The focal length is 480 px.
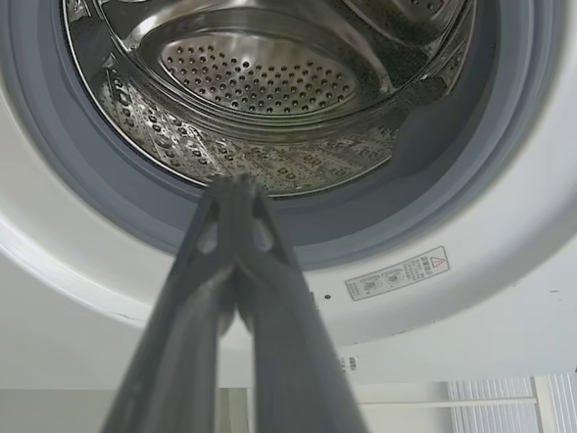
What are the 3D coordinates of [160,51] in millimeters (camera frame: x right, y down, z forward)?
(-187, -240, 674)

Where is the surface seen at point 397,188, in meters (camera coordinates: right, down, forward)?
(0.084, -0.022, 0.388)

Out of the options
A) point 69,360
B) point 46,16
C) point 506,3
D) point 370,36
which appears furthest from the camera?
point 370,36

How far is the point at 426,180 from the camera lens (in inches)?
14.16

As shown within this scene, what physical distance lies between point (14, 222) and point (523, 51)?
1.259 ft

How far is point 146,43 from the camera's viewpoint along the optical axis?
664 millimetres

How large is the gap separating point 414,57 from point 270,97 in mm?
212

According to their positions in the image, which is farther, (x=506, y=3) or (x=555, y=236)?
(x=555, y=236)

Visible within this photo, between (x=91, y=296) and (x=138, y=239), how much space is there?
0.236 ft

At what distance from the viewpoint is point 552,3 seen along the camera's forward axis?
0.881ft

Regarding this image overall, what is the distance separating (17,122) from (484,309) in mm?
375

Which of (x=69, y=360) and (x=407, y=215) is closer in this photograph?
(x=407, y=215)

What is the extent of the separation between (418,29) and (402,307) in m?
0.41

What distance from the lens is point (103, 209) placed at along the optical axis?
0.37 metres

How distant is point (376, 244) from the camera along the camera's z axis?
0.38 meters

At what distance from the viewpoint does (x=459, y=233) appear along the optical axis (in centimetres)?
37.3

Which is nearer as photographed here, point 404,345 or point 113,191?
point 113,191

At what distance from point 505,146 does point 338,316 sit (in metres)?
0.20

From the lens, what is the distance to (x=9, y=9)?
0.892 ft

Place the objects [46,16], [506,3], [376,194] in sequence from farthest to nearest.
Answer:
[376,194] → [46,16] → [506,3]

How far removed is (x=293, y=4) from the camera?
63.1 centimetres

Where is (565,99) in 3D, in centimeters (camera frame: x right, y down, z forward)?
(16.8, -7.2, 30.3)

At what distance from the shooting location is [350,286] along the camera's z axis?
41.4 centimetres
